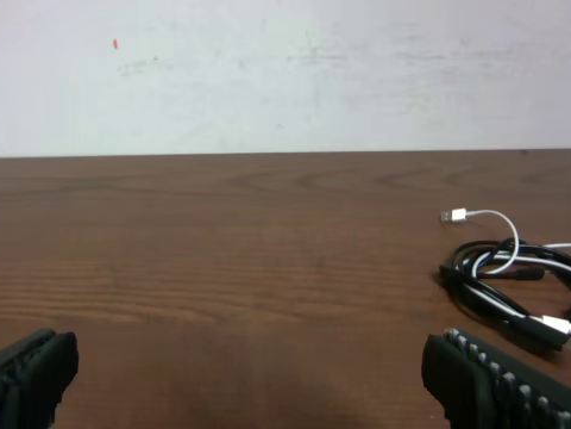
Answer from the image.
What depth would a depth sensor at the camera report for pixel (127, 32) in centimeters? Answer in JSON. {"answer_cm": 51.5}
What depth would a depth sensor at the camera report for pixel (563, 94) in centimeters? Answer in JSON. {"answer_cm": 60.0}
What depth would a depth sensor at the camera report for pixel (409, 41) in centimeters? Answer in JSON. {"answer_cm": 54.7}
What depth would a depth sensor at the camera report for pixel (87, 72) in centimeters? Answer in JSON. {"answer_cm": 53.6}
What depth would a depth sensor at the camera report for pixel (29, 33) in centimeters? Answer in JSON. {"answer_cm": 50.6}
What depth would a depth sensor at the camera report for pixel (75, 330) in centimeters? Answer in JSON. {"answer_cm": 30.1}
